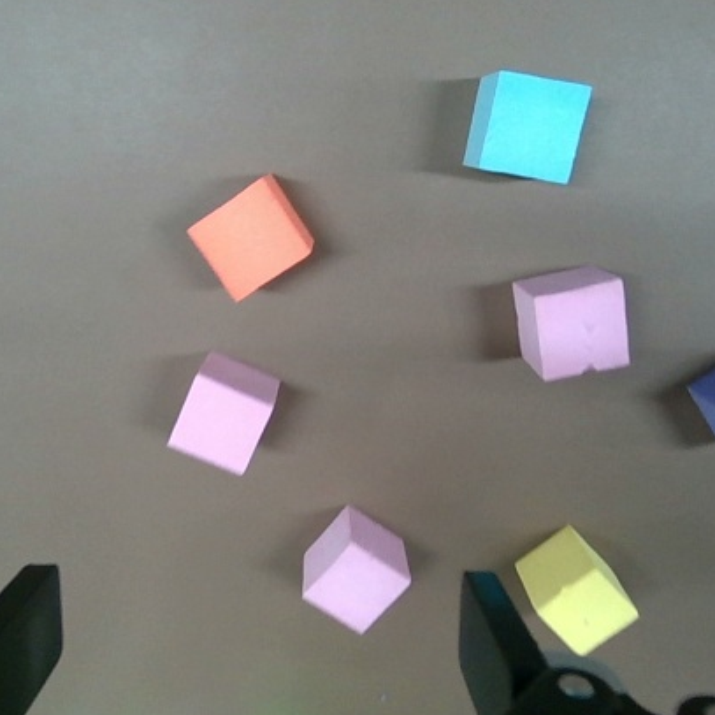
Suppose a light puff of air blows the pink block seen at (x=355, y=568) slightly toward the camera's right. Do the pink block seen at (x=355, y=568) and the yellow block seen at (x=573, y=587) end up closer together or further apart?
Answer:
closer together
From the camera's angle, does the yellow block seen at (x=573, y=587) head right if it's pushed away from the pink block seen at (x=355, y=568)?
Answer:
yes
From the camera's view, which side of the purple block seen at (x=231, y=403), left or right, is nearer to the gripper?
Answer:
right
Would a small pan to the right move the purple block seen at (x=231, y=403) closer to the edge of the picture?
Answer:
yes
